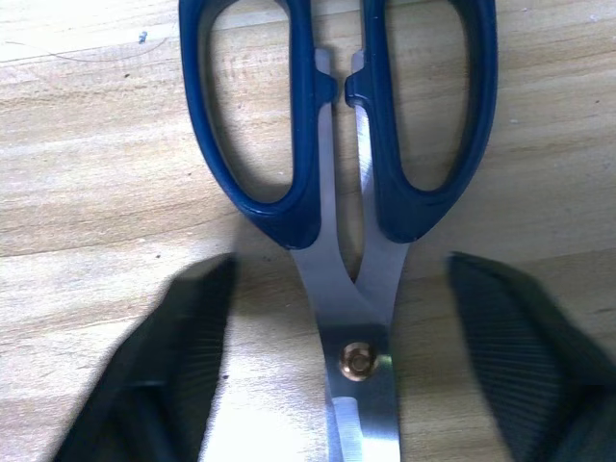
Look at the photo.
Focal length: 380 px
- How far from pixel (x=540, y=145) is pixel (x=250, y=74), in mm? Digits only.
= 87
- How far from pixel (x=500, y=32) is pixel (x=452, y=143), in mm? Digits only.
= 36
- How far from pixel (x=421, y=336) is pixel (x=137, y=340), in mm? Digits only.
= 71
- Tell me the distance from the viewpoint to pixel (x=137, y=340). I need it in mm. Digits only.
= 68
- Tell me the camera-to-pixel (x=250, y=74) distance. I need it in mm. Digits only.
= 112
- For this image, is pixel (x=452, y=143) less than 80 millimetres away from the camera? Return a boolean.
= False
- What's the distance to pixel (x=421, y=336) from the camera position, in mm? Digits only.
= 102
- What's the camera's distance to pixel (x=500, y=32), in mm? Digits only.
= 110
